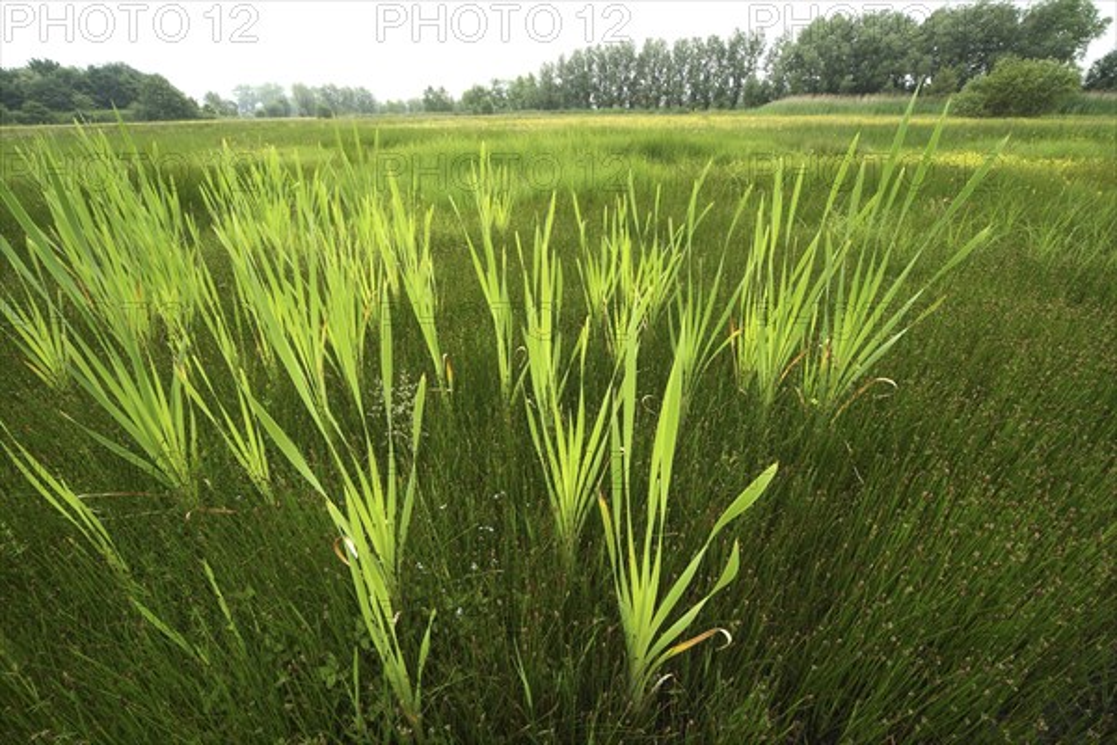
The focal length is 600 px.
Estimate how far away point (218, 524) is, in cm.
156.0
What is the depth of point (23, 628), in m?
1.35
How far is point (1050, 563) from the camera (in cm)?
149.4
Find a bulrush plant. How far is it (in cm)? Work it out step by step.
Position in the image: (365, 513)
Edges: (384, 308), (417, 736)
Apparent span = √((417 − 384)² + (736 − 308)²) = 429 px
Actual span ≈ 86.1 cm
Depth = focal length × actual span / apparent span = 600 × 86.1 / 429 = 120.4 cm
